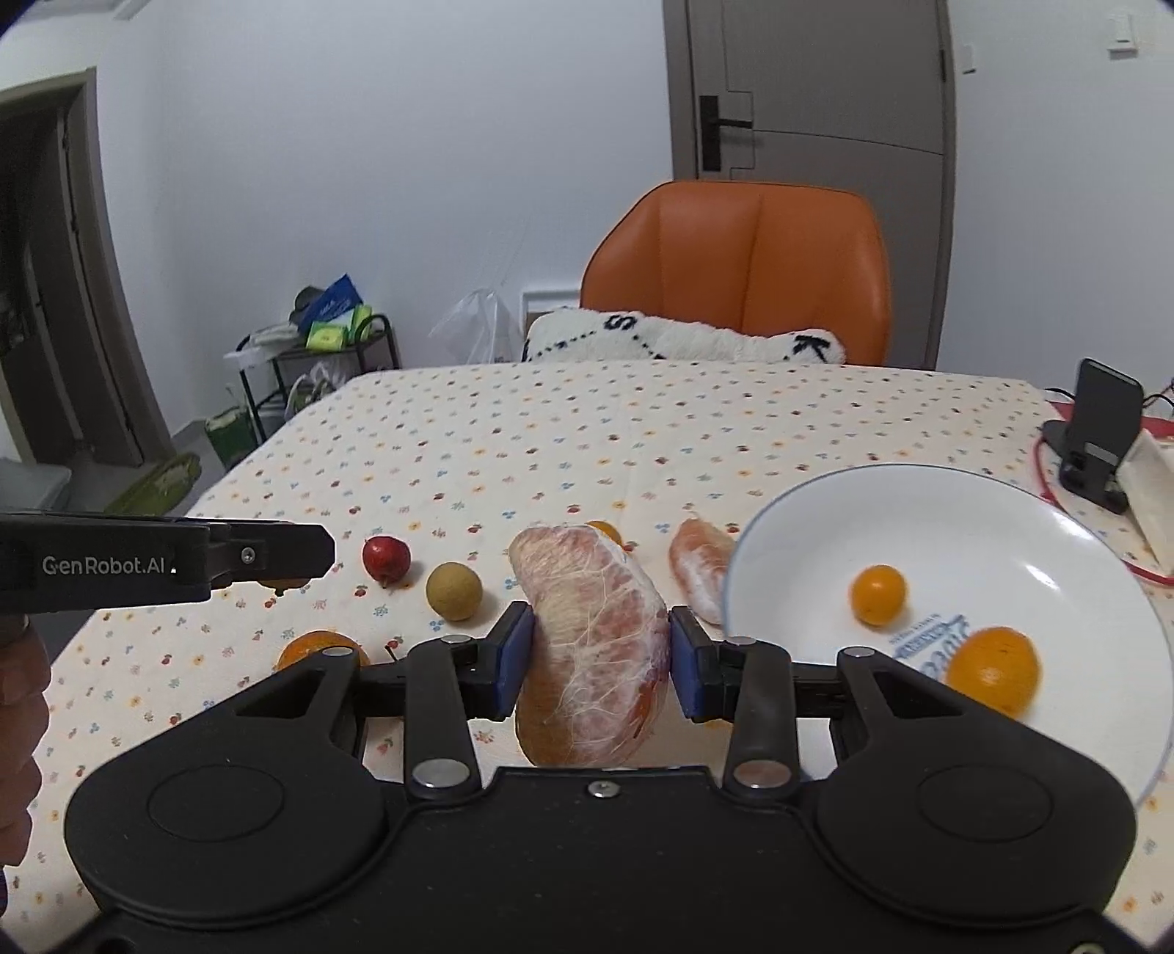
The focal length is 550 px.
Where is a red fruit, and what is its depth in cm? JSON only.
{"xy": [385, 555], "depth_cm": 25.5}
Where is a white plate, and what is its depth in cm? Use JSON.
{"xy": [984, 555], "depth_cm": 22.3}
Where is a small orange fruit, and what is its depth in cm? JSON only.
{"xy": [996, 664], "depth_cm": 14.8}
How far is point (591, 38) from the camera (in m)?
1.216
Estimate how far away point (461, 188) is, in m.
1.527
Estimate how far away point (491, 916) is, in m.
0.036
